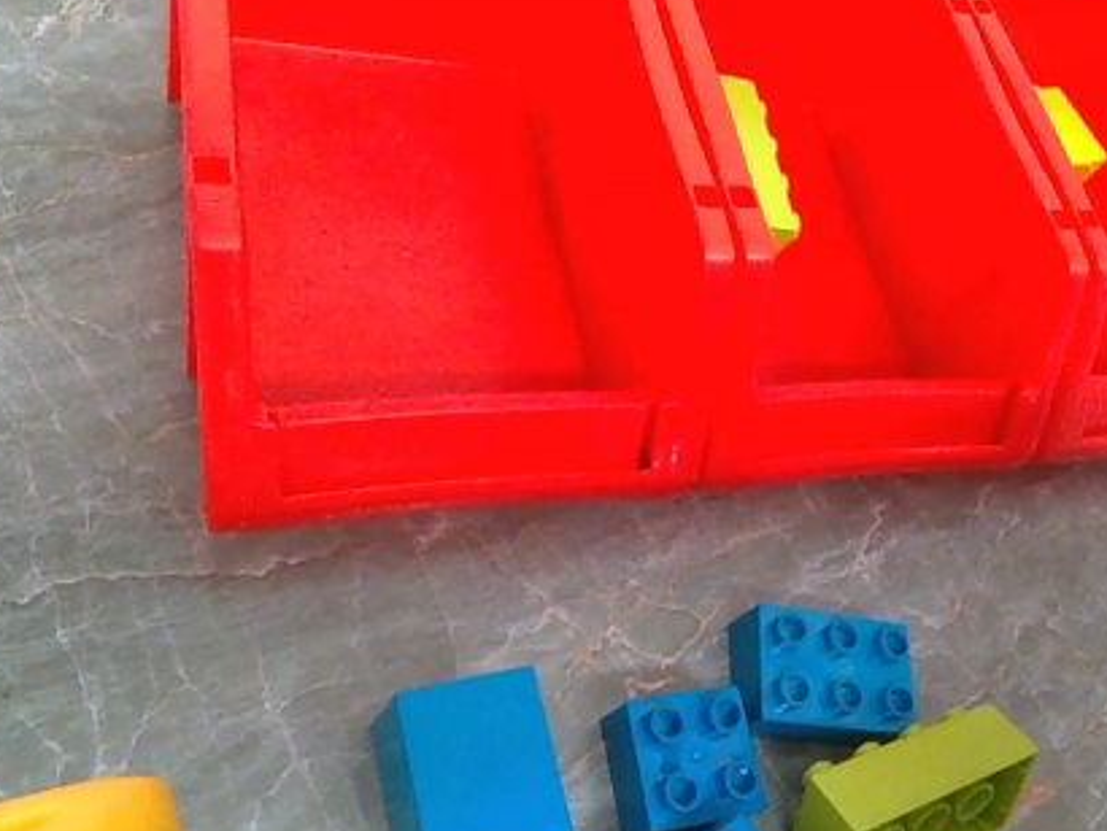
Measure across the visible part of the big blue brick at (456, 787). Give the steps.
True size ≈ 4.1 cm
Opposite edges: (383, 804), (557, 765)
Apparent size = √((557 − 383)² + (804 − 765)²) = 178 px
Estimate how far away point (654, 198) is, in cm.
27.5
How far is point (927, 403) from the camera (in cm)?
30.7
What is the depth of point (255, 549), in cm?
25.8
